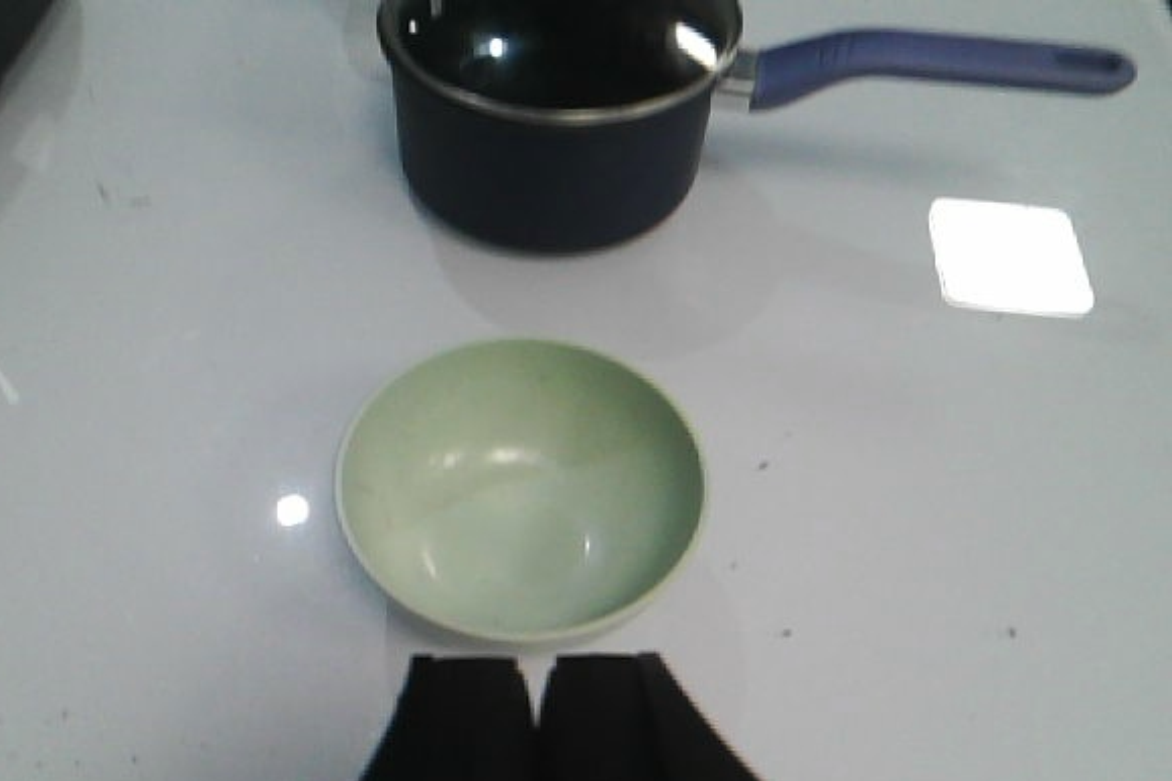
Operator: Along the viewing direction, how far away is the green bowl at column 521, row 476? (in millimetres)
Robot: 429
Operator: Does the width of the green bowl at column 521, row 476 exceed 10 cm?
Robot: yep
